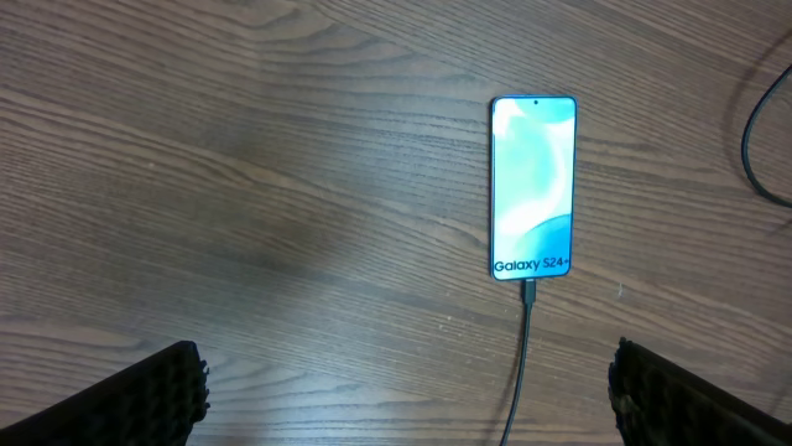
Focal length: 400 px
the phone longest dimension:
15.6 centimeters
